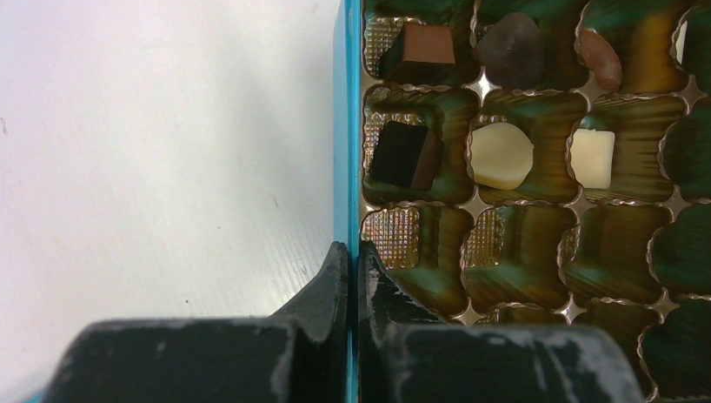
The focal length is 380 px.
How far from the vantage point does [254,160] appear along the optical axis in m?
0.23

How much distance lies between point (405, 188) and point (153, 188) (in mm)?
157

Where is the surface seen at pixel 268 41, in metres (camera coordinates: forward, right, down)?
(0.232, -0.054, -0.099)

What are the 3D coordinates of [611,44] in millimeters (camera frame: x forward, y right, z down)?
(208, 144, -88)

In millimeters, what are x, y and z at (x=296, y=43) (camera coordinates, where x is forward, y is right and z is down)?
(231, -36, -97)

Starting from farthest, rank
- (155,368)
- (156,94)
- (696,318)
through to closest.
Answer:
(156,94) > (696,318) > (155,368)

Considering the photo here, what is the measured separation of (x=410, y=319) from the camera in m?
0.08

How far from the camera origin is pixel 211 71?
9.23 inches

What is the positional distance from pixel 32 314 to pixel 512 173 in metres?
0.31

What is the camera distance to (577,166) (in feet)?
0.69

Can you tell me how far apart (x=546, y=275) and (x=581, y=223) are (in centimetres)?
3.7

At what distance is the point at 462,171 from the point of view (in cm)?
21.3

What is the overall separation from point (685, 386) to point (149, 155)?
320mm

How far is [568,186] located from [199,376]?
0.23 metres

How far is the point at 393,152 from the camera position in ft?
0.68

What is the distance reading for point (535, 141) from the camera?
0.21 metres

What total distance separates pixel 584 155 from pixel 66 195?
1.040ft

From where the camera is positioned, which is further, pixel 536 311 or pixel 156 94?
pixel 156 94

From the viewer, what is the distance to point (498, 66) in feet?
0.67

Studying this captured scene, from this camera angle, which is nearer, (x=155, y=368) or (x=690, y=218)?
(x=155, y=368)

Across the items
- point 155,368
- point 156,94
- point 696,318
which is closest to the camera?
point 155,368

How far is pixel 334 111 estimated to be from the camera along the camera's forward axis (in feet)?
0.68

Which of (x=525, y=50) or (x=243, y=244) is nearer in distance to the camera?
(x=525, y=50)
